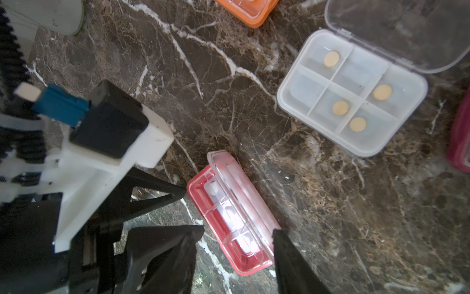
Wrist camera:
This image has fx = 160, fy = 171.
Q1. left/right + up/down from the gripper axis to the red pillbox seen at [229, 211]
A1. 0.7 cm left / 6.3 cm down

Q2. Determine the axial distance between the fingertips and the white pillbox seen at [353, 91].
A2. 7.4 cm

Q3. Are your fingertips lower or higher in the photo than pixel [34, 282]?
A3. Higher

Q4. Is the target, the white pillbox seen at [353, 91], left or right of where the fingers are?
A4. Right

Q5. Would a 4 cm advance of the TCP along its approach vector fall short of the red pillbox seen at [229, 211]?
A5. Yes

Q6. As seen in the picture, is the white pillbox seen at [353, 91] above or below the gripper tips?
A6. Above

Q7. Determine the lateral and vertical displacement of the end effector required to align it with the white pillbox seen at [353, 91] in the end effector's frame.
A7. 9.4 cm right / 6.5 cm up

